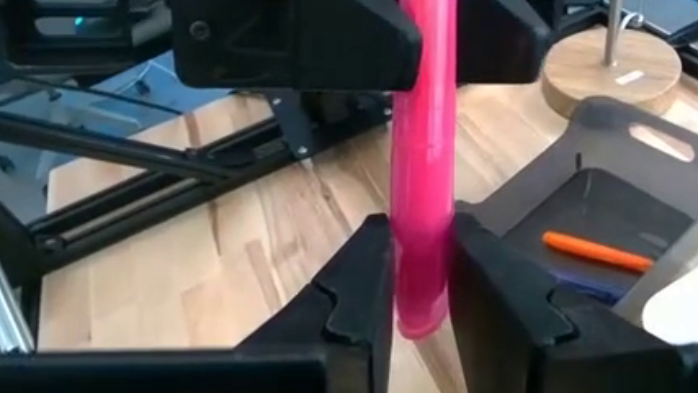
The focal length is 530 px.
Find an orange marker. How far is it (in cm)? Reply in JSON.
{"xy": [571, 244], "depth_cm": 44.5}
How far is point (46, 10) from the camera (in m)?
0.15
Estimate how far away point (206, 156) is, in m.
0.59
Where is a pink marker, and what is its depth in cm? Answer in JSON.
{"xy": [425, 105], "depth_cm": 9.8}
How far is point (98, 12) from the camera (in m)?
0.15
